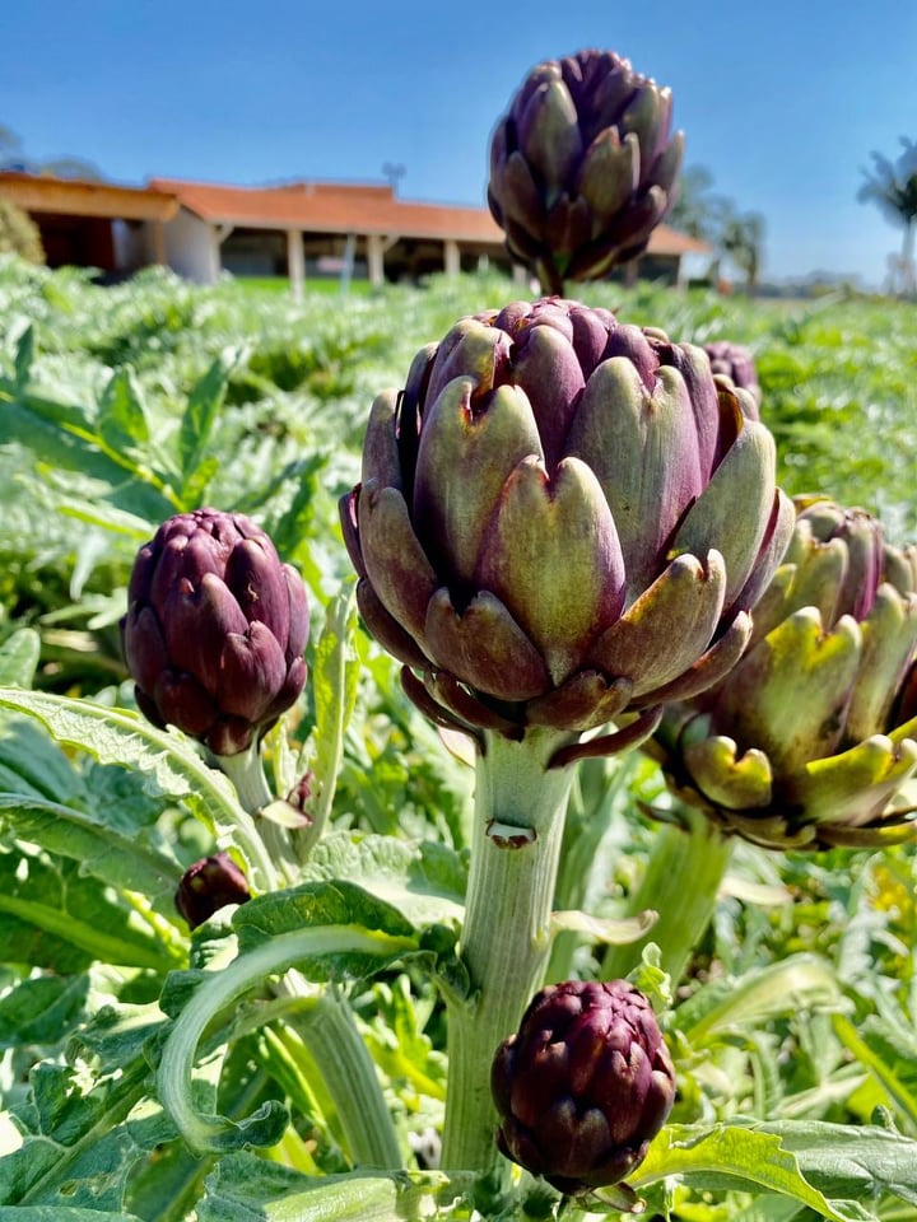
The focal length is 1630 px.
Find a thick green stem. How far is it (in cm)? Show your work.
Position in the image: (503, 928)
Opposite edges: (461, 1169), (534, 730)
Apparent span = √((534 − 461)² + (1169 − 730)²) = 445 px
True span ≈ 11.5 cm
Depth = focal length × true span / apparent span = 1630 × 11.5 / 445 = 42.1 cm
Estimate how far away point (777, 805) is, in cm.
46.7
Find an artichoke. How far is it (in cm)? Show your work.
Position in the image: (559, 519)
Opposite edges: (368, 626), (750, 420)
Apparent span = √((750 − 368)² + (626 − 420)²) = 434 px
True span ≈ 9.5 cm
Depth = focal length × true span / apparent span = 1630 × 9.5 / 434 = 35.7 cm
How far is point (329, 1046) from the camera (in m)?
0.466
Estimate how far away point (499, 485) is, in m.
0.351
